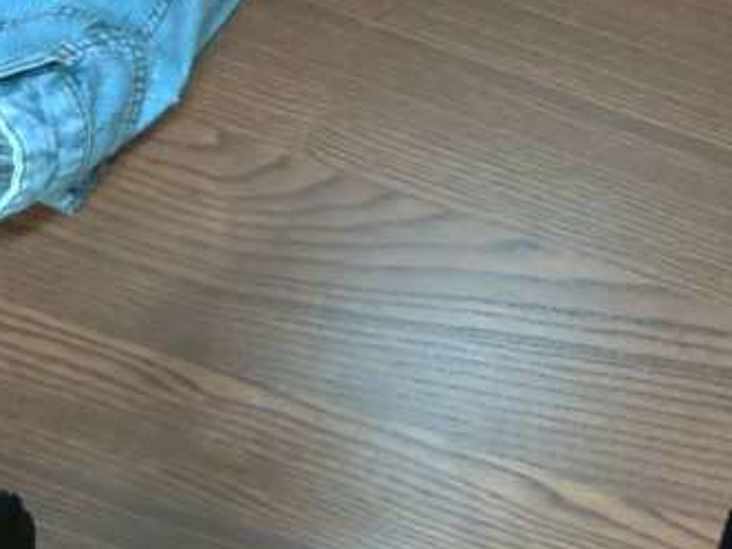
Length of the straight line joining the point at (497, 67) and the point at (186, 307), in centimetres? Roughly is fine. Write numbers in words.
twenty-two centimetres
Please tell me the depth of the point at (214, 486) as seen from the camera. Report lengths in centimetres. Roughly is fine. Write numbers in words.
thirty-six centimetres
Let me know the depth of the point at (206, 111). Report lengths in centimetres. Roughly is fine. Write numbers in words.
thirty-nine centimetres
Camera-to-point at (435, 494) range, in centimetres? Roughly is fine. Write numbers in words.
thirty-seven centimetres
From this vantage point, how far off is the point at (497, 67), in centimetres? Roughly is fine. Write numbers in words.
forty-one centimetres
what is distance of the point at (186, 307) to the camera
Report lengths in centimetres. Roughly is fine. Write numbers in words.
thirty-eight centimetres
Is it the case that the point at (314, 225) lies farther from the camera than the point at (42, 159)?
yes
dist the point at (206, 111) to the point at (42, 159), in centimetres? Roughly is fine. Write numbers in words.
twelve centimetres
